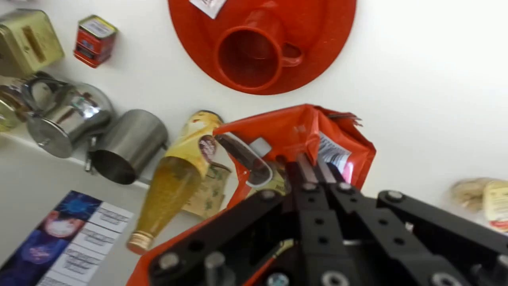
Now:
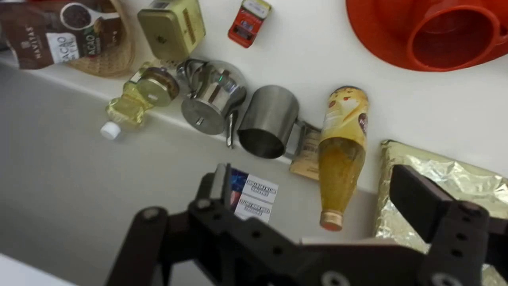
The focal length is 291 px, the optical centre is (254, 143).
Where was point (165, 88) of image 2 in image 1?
[12, 107]
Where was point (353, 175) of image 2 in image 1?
[177, 196]
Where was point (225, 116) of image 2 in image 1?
[76, 138]
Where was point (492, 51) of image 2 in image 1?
[303, 77]
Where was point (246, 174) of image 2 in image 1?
[99, 201]
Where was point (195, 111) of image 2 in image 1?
[39, 131]
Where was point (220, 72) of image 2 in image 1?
[80, 94]
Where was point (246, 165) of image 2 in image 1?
[102, 192]
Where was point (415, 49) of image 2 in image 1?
[226, 69]
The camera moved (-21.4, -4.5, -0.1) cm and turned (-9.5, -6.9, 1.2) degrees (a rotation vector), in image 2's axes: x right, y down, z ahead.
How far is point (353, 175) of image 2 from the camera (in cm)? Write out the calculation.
Match in image 1: (177, 196)
Lens distortion: small
Without the rotation = (177, 196) rotated by (9.5, 6.9, -1.2) degrees = (215, 148)
Disparity in x = 215 − 353 = -138 px
Pixels from centre = 215 − 254 = -39 px
Depth = (focal length × move right − pixels from centre × move ahead) ÷ disparity = (291 × (-21.4) − (-39) × (-0.1)) ÷ (-138) = (-6227.4 − 3.9) ÷ (-138) = -6231.3 ÷ (-138) = 45.2 cm
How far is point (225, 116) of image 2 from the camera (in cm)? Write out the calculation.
Match in image 1: (76, 138)
Lens distortion: small
Without the rotation = (76, 138) rotated by (9.5, 6.9, -1.2) degrees = (118, 94)
Disparity in x = 118 − 225 = -107 px
Pixels from centre = 118 − 254 = -136 px
Depth = (focal length × move right − pixels from centre × move ahead) ÷ disparity = (291 × (-21.4) − (-136) × (-0.1)) ÷ (-107) = (-6227.4 − 13.6) ÷ (-107) = -6241 ÷ (-107) = 58.3 cm
